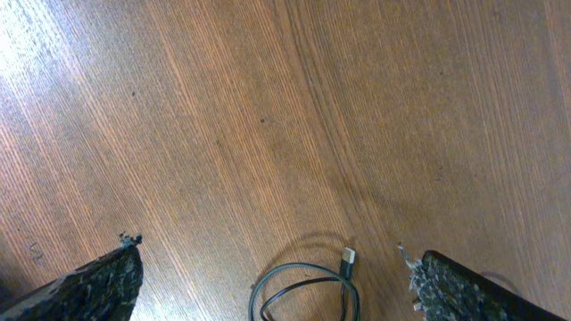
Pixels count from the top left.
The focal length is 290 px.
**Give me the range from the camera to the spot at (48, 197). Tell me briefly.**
I'd estimate 248 mm.

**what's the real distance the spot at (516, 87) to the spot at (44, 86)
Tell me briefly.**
Roughly 457 mm.

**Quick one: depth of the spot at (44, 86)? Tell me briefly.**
It's 239 mm away.

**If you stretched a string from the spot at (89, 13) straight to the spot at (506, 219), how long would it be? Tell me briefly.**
About 463 mm, straight-line.

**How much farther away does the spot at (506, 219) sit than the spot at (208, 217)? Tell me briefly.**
Close to 54 mm.

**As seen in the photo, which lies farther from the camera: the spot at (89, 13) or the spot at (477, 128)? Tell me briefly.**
The spot at (477, 128) is deeper.

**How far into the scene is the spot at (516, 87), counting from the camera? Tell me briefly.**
310 mm or so.

